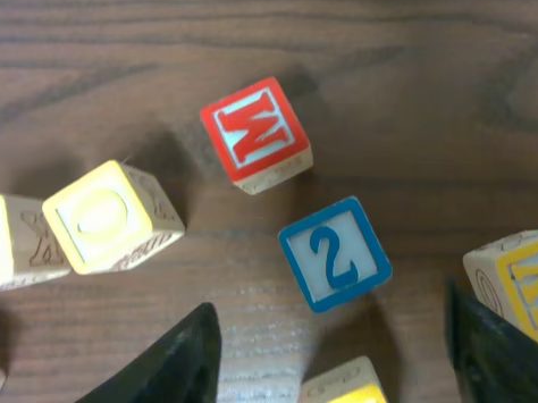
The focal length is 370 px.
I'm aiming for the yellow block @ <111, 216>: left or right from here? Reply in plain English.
To grasp the yellow block @ <111, 216>, the jaws have to slide left.
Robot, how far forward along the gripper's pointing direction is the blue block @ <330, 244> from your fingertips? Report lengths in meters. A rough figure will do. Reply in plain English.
The fingertips would come level with the blue block @ <330, 244> after a forward move of 0.03 m.
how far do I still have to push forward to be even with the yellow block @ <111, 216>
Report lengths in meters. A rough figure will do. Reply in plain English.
The along-axis distance from the fingertips to the yellow block @ <111, 216> works out to 0.04 m.
